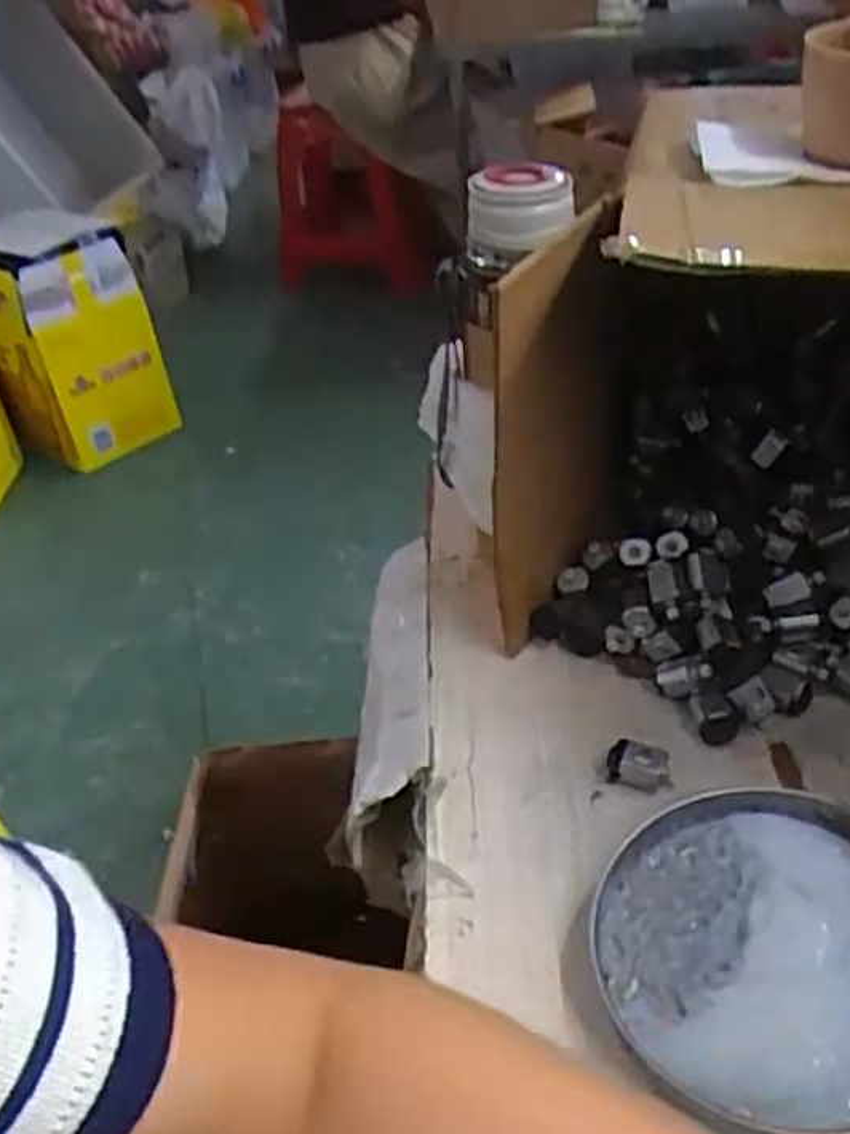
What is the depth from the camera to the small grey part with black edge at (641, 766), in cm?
47.3
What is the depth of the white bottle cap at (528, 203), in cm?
49.6
